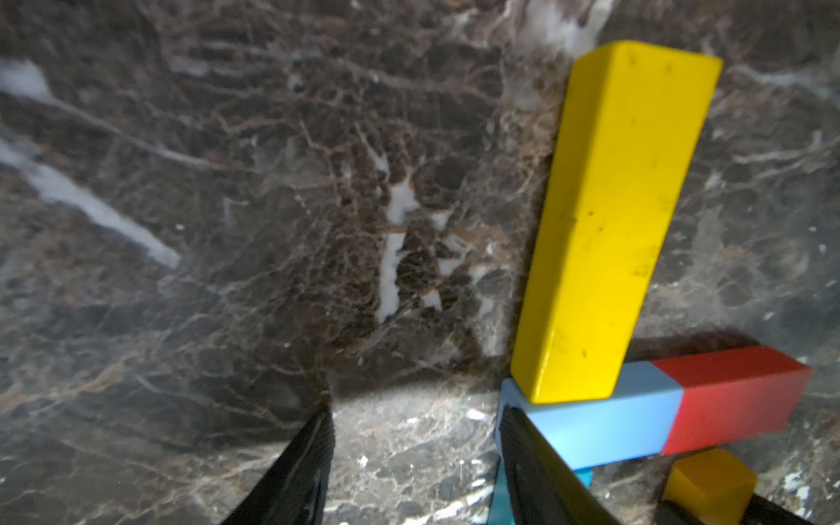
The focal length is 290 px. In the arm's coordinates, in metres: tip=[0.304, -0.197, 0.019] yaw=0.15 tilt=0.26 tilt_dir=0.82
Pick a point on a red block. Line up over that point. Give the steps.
Red block: at (745, 385)
Going straight down, the gripper lands at: (410, 411)
Gap right in the image ≈ 0.117 m
Gap up in the image ≈ 0.005 m
Image right, in the arm's axes = (cos(yaw), sin(yaw)) = (cos(0.15), sin(0.15)) = (0.989, 0.149)
Image up, in the arm's axes = (-sin(yaw), cos(yaw)) = (-0.149, 0.989)
Move = gap right × image right + gap up × image up = 0.117 × (0.989, 0.149) + 0.005 × (-0.149, 0.989) = (0.115, 0.022) m
New position = tip + move = (0.304, -0.197) + (0.115, 0.022) = (0.419, -0.175) m
Length of the move = √(0.115² + 0.022²) = 0.117 m
Lined up to begin with (within 0.02 m)? 0.117 ≥ 0.02, so no
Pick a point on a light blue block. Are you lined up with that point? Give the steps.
Light blue block: at (617, 429)
Going straight down, the gripper lands at: (410, 411)
Gap right in the image ≈ 0.066 m
Gap up in the image ≈ -0.004 m
Image right, in the arm's axes = (cos(yaw), sin(yaw)) = (cos(0.15), sin(0.15)) = (0.989, 0.149)
Image up, in the arm's axes = (-sin(yaw), cos(yaw)) = (-0.149, 0.989)
Move = gap right × image right + gap up × image up = 0.066 × (0.989, 0.149) + (-0.004) × (-0.149, 0.989) = (0.066, 0.006) m
New position = tip + move = (0.304, -0.197) + (0.066, 0.006) = (0.370, -0.191) m
Length of the move = √(0.066² + 0.006²) = 0.066 m
Lined up (within 0.02 m)? 0.066 ≥ 0.02, so no
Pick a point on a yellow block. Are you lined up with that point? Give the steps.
Yellow block: at (640, 88)
Going straight down, the gripper lands at: (410, 411)
Gap right in the image ≈ 0.048 m
Gap up in the image ≈ 0.091 m
Image right, in the arm's axes = (cos(yaw), sin(yaw)) = (cos(0.15), sin(0.15)) = (0.989, 0.149)
Image up, in the arm's axes = (-sin(yaw), cos(yaw)) = (-0.149, 0.989)
Move = gap right × image right + gap up × image up = 0.048 × (0.989, 0.149) + 0.091 × (-0.149, 0.989) = (0.034, 0.097) m
New position = tip + move = (0.304, -0.197) + (0.034, 0.097) = (0.338, -0.100) m
Length of the move = √(0.034² + 0.097²) = 0.103 m
Lined up (within 0.02 m)? 0.103 ≥ 0.02, so no
